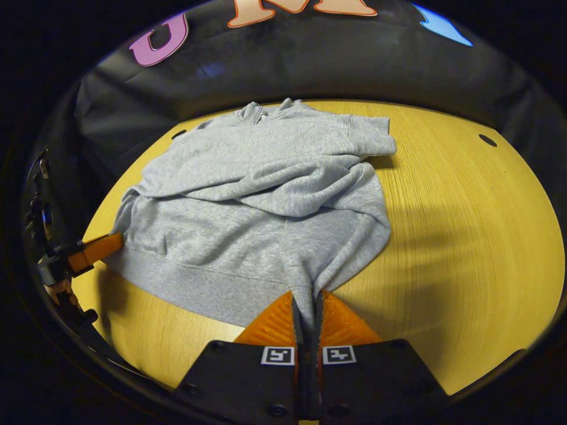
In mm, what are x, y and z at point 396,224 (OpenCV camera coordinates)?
(117, 13, 173)

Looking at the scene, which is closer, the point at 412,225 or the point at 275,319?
the point at 275,319

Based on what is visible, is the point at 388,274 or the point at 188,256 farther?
the point at 188,256

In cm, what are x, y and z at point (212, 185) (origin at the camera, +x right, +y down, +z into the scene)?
(-9.4, -4.0, 23.5)

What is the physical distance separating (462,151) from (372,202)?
0.271 metres

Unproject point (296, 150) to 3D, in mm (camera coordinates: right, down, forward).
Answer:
(16, -94, 239)

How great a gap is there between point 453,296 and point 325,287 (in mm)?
130

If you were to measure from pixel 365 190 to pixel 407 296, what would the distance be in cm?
13.3

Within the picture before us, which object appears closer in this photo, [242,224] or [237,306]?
[237,306]

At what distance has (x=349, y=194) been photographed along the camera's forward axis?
0.194 metres

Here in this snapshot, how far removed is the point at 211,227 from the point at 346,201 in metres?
0.151

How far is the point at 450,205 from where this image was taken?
0.550ft

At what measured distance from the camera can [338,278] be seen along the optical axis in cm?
14.7

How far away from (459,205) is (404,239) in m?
0.110

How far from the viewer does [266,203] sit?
197 mm

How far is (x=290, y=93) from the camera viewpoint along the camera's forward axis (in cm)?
43.5

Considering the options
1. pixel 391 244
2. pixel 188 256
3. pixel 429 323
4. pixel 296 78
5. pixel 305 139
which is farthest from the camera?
pixel 296 78

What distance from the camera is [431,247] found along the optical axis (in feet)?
0.476

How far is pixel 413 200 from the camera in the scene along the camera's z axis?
18.6cm

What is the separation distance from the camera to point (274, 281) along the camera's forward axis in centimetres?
15.7

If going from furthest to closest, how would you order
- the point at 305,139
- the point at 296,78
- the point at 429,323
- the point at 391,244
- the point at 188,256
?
the point at 296,78, the point at 305,139, the point at 188,256, the point at 391,244, the point at 429,323

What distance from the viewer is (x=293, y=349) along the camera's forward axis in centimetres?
6.4

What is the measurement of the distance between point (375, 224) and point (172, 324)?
253 mm
